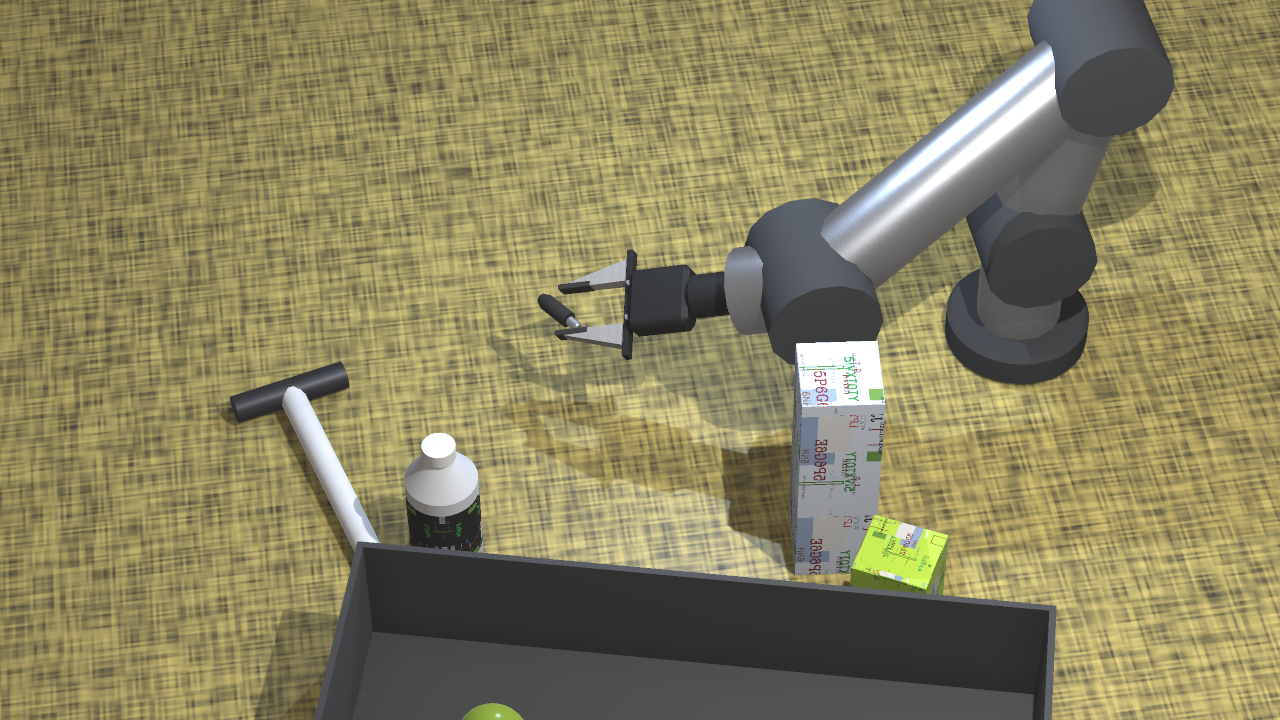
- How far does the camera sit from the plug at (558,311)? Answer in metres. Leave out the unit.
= 2.89
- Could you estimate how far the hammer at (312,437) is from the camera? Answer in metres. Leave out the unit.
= 2.91
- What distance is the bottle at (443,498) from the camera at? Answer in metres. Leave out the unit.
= 2.76
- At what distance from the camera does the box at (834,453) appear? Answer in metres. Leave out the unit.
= 2.71
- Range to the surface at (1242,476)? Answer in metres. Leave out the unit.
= 2.91
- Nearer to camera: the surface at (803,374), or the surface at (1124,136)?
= surface at (803,374)
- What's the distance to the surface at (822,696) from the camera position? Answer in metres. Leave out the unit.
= 2.73
